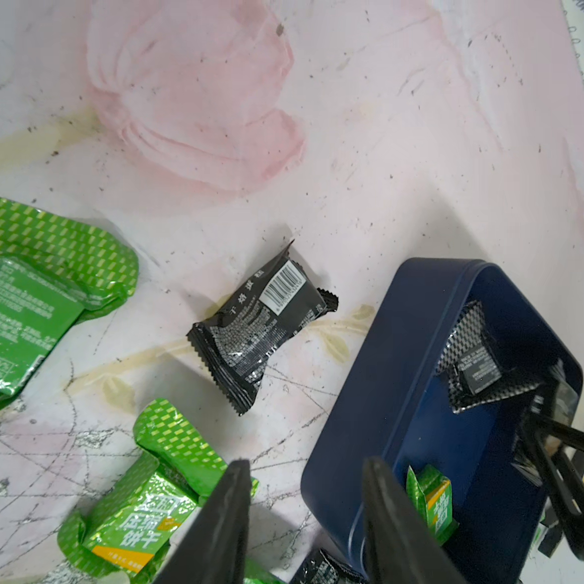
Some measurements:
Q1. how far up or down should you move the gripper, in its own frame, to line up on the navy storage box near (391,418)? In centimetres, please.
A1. The up/down offset of the navy storage box near (391,418) from the tool axis, in gripper coordinates, is 5.7 centimetres down.

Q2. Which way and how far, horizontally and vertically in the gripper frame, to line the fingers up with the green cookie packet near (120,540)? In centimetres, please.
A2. It's 8.6 centimetres to the left and 7.7 centimetres down in the gripper's frame.

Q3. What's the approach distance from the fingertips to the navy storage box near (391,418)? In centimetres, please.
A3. Around 7.5 centimetres forward.

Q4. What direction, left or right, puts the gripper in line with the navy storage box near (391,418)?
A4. Pretty sure it's right.

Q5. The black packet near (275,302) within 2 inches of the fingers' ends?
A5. No

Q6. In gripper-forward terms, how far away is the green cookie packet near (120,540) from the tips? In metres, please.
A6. That'd be 0.026 metres.

